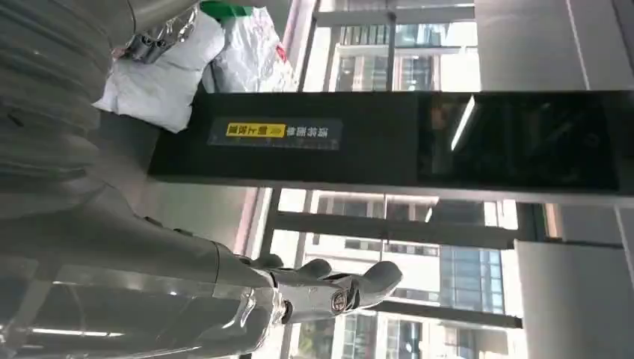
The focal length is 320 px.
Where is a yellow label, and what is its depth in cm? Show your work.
Location: (238, 130)
Endpoints: (226, 130), (285, 130)
Size in the image = 285 - 226 = 59 px
Real size ≈ 9.2 cm
Depth = focal length * real size / size in the image = 320 * 9.2 / 59 = 49.9 cm
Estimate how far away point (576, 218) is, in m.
2.406
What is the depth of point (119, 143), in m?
0.438
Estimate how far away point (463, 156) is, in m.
0.410
